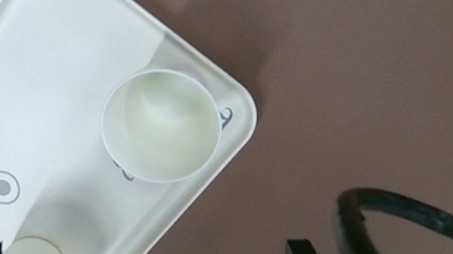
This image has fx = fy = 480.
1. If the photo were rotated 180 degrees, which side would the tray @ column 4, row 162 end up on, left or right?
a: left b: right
b: right
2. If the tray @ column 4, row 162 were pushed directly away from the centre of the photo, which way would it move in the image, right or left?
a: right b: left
b: left
